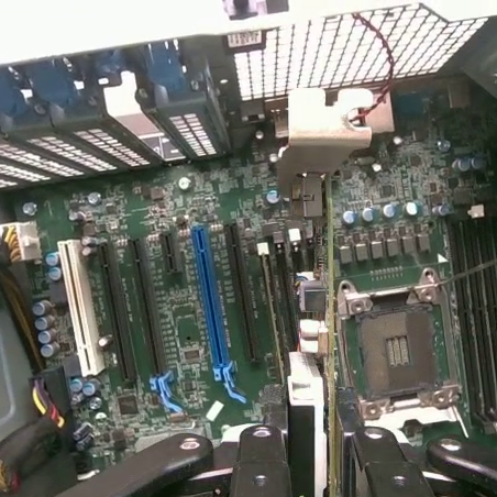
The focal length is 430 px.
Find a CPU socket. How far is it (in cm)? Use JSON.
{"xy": [395, 352], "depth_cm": 28.8}
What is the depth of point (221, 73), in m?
0.197
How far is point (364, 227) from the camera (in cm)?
28.3
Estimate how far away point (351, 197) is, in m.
0.283
